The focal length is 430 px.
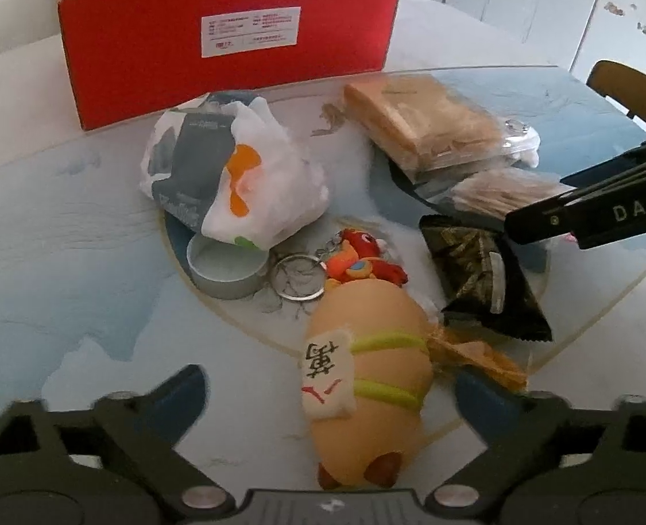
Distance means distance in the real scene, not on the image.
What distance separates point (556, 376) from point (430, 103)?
0.206 meters

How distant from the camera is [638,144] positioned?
1.257ft

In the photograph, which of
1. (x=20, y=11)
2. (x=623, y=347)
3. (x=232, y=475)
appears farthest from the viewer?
(x=20, y=11)

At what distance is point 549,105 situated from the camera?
0.397 meters

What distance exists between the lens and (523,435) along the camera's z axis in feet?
0.244

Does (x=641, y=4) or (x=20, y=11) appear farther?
(x=641, y=4)

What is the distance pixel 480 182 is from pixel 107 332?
222 millimetres

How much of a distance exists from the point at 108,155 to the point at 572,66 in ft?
7.311

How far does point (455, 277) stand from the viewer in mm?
201

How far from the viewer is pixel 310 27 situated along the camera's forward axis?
0.314 meters

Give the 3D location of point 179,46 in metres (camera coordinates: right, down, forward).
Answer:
(-0.105, -0.157, 0.273)

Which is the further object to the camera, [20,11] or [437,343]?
[20,11]

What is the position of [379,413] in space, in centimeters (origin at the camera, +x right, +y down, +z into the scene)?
(1.8, 4.7, 12.8)

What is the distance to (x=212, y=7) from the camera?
0.261 m

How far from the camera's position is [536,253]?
243 millimetres

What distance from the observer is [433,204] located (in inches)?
10.31

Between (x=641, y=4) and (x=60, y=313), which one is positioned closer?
(x=60, y=313)

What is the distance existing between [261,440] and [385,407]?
58mm

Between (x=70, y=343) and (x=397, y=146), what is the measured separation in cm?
21.7

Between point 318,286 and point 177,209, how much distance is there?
82mm

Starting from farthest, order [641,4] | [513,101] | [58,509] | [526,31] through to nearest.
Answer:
[526,31] > [641,4] > [513,101] > [58,509]

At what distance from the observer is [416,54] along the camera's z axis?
16.94 inches

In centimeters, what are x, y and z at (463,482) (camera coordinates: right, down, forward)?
(2.3, 3.6, 6.2)
